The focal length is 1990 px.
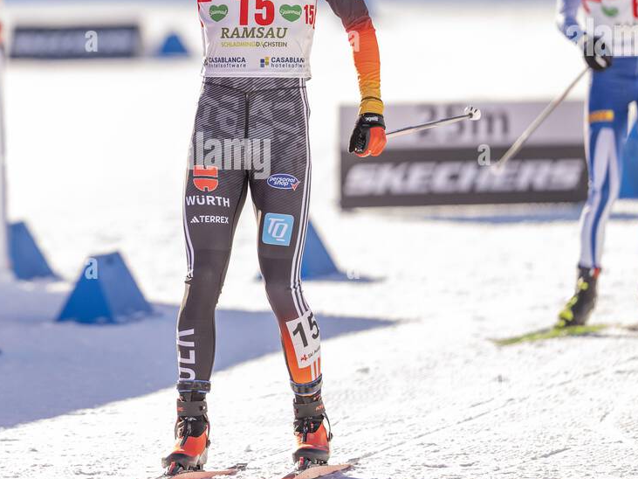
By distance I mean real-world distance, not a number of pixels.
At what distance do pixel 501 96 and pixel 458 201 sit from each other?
174 inches

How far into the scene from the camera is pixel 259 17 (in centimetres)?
698

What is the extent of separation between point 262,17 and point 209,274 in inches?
36.4

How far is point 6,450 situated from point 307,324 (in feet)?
4.25

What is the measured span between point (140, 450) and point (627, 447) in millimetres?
1807

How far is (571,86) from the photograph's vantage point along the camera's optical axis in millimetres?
10781

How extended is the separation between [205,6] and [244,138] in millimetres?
498

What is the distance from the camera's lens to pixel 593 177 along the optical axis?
972 centimetres

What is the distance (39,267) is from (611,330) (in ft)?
11.5

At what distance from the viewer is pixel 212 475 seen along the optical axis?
6935mm

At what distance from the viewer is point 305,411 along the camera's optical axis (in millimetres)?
7087

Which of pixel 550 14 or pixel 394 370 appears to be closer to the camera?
pixel 394 370

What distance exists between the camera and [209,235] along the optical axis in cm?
690

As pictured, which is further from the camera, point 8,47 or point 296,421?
point 8,47

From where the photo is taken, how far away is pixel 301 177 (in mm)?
6971

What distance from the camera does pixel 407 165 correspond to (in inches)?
517

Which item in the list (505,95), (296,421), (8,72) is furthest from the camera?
(8,72)

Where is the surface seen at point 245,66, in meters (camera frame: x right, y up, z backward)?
(-0.26, 0.61, -6.99)

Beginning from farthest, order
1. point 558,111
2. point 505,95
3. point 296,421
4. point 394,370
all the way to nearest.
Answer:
point 505,95, point 558,111, point 394,370, point 296,421

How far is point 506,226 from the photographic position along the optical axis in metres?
12.8

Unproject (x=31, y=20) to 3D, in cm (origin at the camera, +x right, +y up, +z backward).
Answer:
(-326, 248, -2241)

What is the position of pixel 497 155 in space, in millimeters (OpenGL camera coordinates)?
(1170, 552, -13070)

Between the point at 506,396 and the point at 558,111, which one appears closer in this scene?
the point at 506,396
